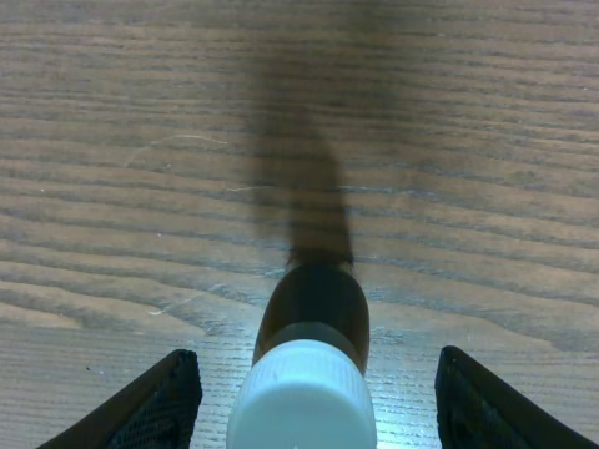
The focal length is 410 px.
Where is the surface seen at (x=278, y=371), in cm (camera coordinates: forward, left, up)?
(8.0, 0.4, -2.9)

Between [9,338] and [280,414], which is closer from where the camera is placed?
[280,414]

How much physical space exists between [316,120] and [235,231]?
62mm

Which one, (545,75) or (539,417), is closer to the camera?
(539,417)

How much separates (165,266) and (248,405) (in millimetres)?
126

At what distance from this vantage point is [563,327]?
180 millimetres

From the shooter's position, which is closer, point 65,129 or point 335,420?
point 335,420

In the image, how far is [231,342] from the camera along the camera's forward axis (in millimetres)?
191

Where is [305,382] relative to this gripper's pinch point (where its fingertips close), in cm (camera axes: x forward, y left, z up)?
(-1.9, 0.0, 0.4)

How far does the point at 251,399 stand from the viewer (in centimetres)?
7.8

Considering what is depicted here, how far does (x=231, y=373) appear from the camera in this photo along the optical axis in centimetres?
19.2

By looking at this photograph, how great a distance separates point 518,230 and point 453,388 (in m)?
0.121

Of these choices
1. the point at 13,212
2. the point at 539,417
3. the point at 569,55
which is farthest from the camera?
the point at 13,212

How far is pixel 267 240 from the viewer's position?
0.186 m

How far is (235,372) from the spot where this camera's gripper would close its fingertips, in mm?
107

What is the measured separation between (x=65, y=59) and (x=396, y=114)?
0.504 ft

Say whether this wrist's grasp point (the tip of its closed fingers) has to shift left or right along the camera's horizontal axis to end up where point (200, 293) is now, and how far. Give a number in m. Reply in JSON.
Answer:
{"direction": "left", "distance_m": 0.047}

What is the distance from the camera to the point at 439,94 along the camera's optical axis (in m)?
0.177

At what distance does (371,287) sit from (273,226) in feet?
0.172

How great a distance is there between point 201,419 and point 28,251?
0.116 m

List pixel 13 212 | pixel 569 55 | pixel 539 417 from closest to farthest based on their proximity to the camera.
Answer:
1. pixel 539 417
2. pixel 569 55
3. pixel 13 212

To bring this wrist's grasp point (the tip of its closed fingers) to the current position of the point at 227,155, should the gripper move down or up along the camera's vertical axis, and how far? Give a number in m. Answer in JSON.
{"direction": "up", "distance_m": 0.065}

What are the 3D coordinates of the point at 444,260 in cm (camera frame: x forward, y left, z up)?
(18.1, -6.6, -1.6)

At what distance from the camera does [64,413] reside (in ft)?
0.652

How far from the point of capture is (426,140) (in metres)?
0.179

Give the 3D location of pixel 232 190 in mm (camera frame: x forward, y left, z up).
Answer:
(186, 30, 16)

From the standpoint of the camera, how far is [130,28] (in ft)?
0.606
